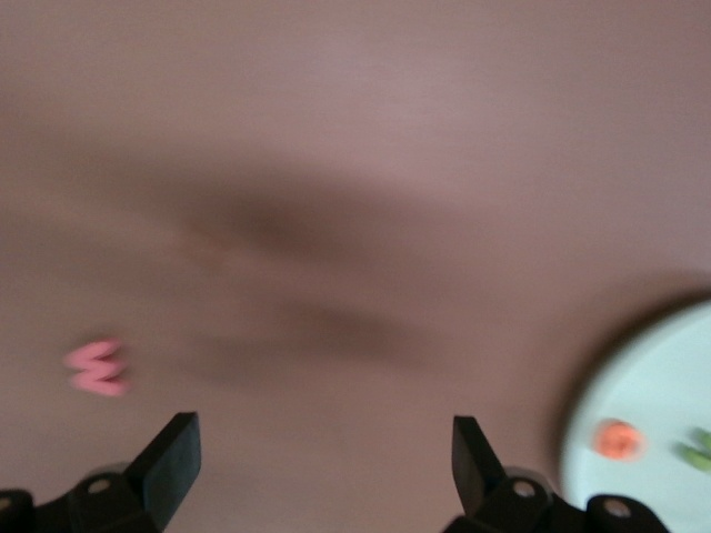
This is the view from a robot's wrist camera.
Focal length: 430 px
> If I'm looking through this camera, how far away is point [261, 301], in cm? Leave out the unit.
25
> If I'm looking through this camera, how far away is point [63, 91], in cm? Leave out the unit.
22
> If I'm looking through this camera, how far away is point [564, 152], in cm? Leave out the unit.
23
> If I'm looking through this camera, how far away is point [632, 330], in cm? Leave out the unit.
26
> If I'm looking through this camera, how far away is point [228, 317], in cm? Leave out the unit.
25
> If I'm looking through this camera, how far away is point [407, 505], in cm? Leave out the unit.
29
